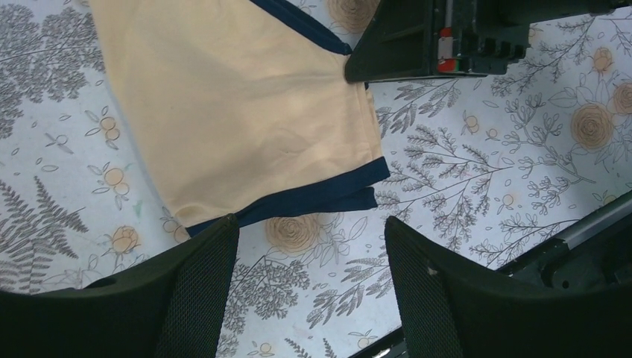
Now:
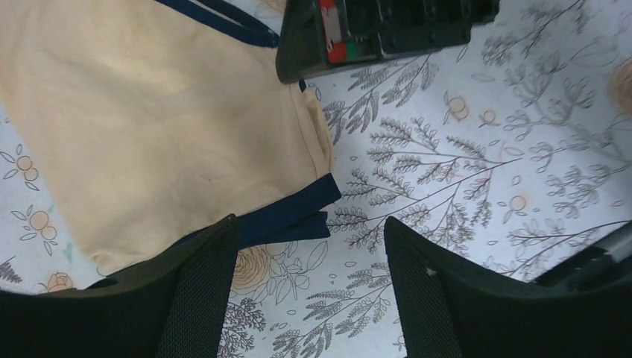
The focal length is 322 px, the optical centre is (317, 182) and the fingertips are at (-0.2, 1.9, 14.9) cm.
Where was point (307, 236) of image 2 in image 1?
[359, 206]
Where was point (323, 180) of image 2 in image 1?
[377, 161]
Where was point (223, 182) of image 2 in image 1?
[297, 155]
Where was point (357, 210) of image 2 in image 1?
[392, 194]
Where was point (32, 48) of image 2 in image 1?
[140, 27]
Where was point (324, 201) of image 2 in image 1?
[374, 179]
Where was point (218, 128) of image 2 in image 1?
[293, 112]
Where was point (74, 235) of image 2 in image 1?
[161, 189]
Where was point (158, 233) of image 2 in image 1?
[242, 192]
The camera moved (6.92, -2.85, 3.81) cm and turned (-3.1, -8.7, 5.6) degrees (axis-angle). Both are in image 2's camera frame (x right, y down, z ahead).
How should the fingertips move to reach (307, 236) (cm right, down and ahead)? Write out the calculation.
In image 1: (359, 206)
Lens distortion: small
Corrected for the turn = (359, 206) rotated by (3.1, 8.7, -5.6) degrees = (411, 182)
Parallax in x = 411 - 307 = 104 px
Pixels from centre = 411 - 317 = 94 px
Depth = (focal length * move right - pixels from centre * move ahead) / parallax = (322 * 6.92 - 94 * 3.81) / 104 = (2228.24 - 358.14) / 104 = 1870.1 / 104 = 18.0 cm
Right of the camera = (x - centre x) * depth / focal length = (307 - 317) * 18.0 / 322 = -0.6 cm
Down from the camera = (y - centre y) * depth / focal length = (236 - 182) * 18.0 / 322 = 3.0 cm
From the fingertips = (right, down, depth) - fingertips = (-0.6, 3.0, 18.0) - (-0.2, 1.9, 14.9) = (-0.4, 1.1, 3.1) cm
Between the fingers? no
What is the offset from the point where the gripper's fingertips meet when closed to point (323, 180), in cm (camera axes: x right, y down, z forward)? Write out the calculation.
In image 1: (377, 161)
Lens distortion: small
Corrected for the turn = (377, 161) rotated by (3.1, 8.7, -5.6) degrees = (427, 134)
Parallax in x = 427 - 323 = 104 px
Pixels from centre = 427 - 317 = 110 px
Depth = (focal length * move right - pixels from centre * move ahead) / parallax = (322 * 6.92 - 110 * 3.81) / 104 = (2228.24 - 419.1) / 104 = 1809.14 / 104 = 17.4 cm
Right of the camera = (x - centre x) * depth / focal length = (323 - 317) * 17.4 / 322 = 0.3 cm
Down from the camera = (y - centre y) * depth / focal length = (180 - 182) * 17.4 / 322 = -0.1 cm
From the fingertips = (right, down, depth) - fingertips = (0.3, -0.1, 17.4) - (-0.2, 1.9, 14.9) = (0.5, -2.0, 2.5) cm
Between the fingers? no
